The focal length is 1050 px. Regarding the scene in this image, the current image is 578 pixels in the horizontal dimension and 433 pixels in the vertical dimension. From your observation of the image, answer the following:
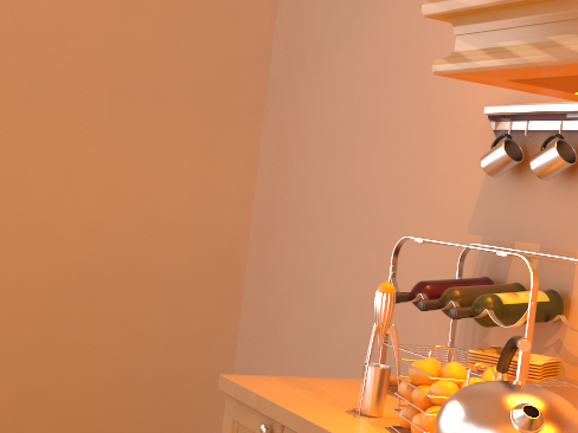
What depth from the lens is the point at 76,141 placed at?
352 centimetres

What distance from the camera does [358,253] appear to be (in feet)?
10.4

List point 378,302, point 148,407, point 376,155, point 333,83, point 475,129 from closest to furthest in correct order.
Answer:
point 378,302 → point 475,129 → point 376,155 → point 333,83 → point 148,407

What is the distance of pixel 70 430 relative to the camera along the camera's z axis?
358 centimetres

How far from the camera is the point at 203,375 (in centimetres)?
380

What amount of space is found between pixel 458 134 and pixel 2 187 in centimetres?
153

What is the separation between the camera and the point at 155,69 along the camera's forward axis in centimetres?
363

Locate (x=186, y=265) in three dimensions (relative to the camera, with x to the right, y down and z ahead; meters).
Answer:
(-0.37, 0.17, 3.74)

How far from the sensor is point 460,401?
5.36 ft

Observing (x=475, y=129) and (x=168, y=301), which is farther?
(x=168, y=301)

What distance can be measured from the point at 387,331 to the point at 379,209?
905 millimetres

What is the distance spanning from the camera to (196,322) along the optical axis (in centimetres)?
377

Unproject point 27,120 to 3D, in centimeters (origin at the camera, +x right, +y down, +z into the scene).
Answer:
(-87, -32, 344)

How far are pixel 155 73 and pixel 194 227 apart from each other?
22.2 inches

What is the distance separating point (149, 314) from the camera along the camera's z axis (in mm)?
3688

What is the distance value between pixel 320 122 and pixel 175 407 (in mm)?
1156

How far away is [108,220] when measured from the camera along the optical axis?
11.8ft

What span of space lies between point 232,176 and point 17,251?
0.82 metres

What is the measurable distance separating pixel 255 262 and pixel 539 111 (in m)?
1.58

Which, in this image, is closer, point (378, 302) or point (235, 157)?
point (378, 302)

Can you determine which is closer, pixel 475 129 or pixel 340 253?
pixel 475 129

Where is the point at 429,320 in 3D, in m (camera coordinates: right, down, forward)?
(0.37, 0.28, 2.84)

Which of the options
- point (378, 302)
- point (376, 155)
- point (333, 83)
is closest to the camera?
point (378, 302)
